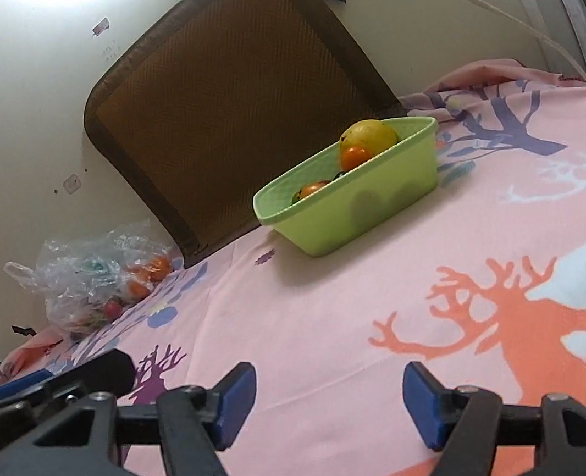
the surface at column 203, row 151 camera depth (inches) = 23
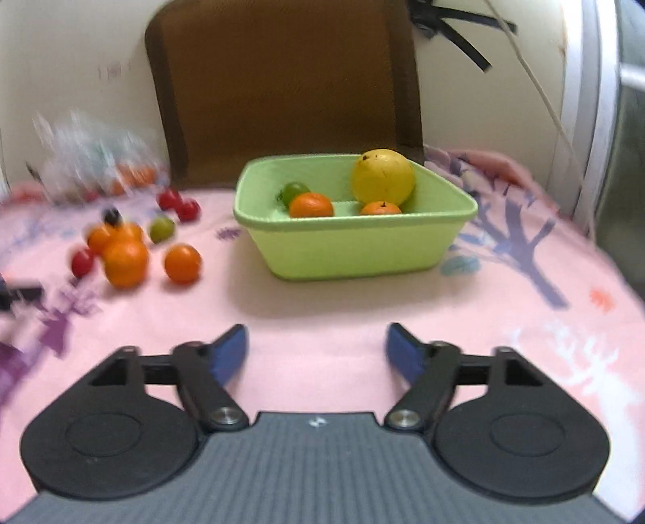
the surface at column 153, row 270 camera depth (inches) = 9
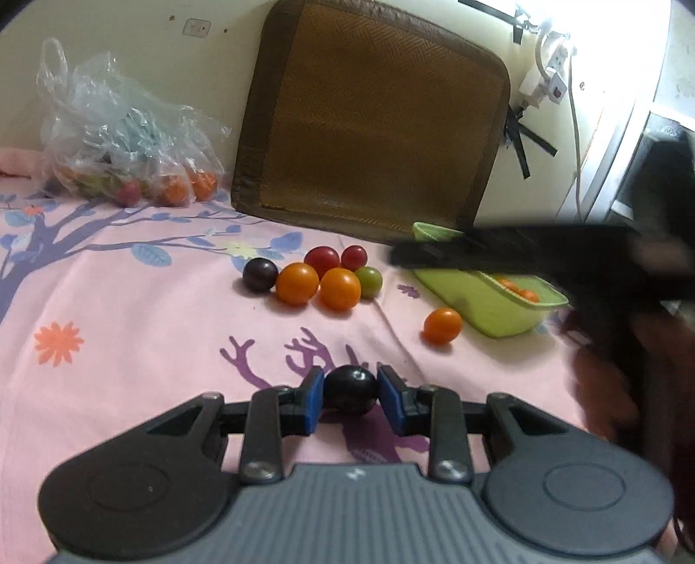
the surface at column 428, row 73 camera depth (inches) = 14
